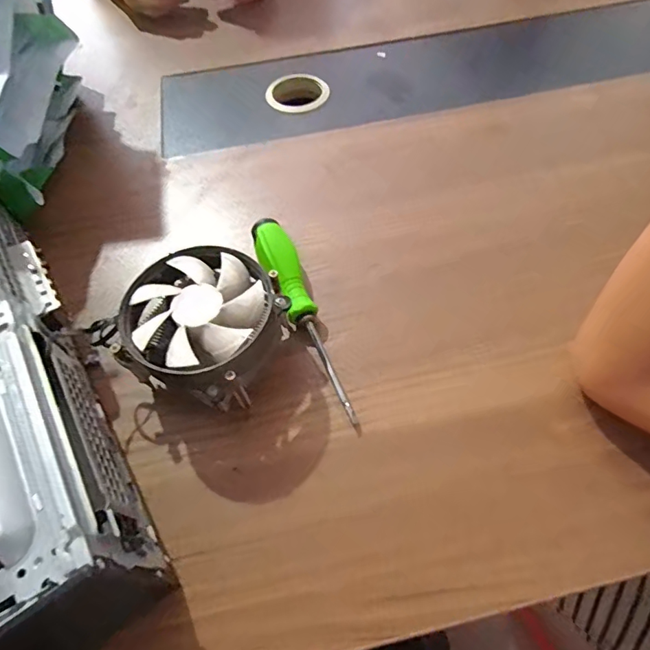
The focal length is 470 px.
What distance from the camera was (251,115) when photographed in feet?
1.69

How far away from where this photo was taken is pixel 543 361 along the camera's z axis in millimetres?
327

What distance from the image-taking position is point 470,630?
41.31 inches

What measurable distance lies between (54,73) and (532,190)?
0.47 m

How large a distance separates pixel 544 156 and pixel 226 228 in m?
0.31

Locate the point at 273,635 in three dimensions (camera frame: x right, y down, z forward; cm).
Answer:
(-2.8, 17.0, 26.8)

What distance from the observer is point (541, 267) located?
1.201 feet

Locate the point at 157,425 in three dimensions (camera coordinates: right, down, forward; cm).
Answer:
(-11.5, 6.8, 33.2)

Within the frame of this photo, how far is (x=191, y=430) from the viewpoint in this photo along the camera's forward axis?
0.33 m

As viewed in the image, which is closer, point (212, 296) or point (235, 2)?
point (212, 296)

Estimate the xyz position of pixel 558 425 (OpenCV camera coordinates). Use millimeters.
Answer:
(153, 65, 306)

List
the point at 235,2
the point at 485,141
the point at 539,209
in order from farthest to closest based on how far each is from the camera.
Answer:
the point at 235,2 → the point at 485,141 → the point at 539,209

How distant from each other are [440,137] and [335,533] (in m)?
0.38

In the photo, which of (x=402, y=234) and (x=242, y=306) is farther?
(x=402, y=234)

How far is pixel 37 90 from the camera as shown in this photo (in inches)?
16.31

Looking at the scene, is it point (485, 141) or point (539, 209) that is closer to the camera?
point (539, 209)

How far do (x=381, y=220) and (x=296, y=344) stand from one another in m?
0.14

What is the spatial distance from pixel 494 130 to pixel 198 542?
44.6 centimetres

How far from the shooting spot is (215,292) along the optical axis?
0.989 feet

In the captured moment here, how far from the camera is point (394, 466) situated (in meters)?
0.30

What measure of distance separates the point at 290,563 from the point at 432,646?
316 mm

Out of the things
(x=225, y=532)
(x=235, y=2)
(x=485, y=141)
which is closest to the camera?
(x=225, y=532)

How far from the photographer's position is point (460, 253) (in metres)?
0.39
